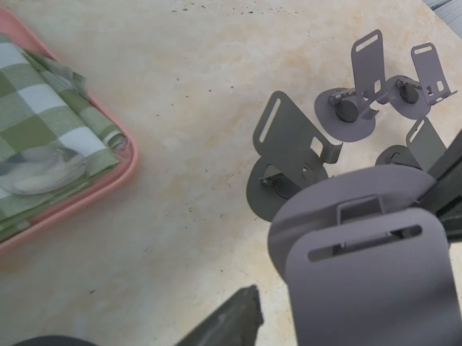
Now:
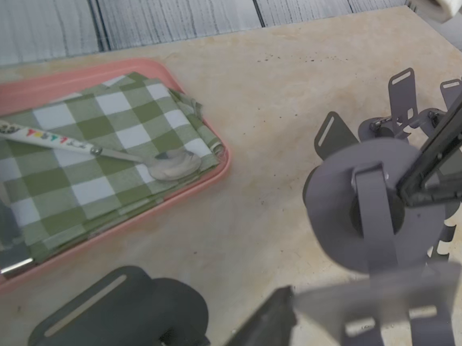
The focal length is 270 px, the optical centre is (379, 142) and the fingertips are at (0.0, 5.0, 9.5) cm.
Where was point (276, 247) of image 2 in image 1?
[213, 267]
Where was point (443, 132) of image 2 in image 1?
out of view
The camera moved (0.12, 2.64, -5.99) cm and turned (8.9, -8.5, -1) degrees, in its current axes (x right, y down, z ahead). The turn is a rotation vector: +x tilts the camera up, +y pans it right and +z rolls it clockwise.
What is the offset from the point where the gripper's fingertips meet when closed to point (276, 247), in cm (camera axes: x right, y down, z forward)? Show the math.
Same point in image 1: (213, 267)
Lens distortion: small
Without the rotation = (213, 267) rotated by (-8.9, 8.5, 1) degrees = (250, 307)
Disparity in y = 307 − 247 = 60 px
Pixels from centre = 307 − 142 = 165 px
Depth = (focal length × move down − pixels from centre × move ahead) ÷ disparity = (270 × 2.64 − 165 × (-5.99)) ÷ 60 = (712.8 − (-988.35)) ÷ 60 = 1701.15 ÷ 60 = 28.4 cm
Right of the camera ≈ -10.8 cm
Down from the camera ≈ 10.3 cm
From the fingertips = (right, down, depth) − fingertips = (-10.8, 10.3, 28.4) − (0.0, 5.0, 9.5) = (-10.8, 5.3, 18.9) cm
Between the fingers? no
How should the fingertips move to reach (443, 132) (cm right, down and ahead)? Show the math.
Same point in image 1: out of view, so can't triangulate
Depth ≈ 15.0 cm
Right of the camera = (x − centre x) × depth ÷ focal length = (443 − 379) × 15.0 ÷ 270 = 3.6 cm
Down from the camera = (y − centre y) × depth ÷ focal length = (132 − 142) × 15.0 ÷ 270 = -0.6 cm
From the fingertips = (right, down, depth) − fingertips = (3.6, -0.6, 15.0) − (0.0, 5.0, 9.5) = (3.6, -5.6, 5.5) cm
Between the fingers? no
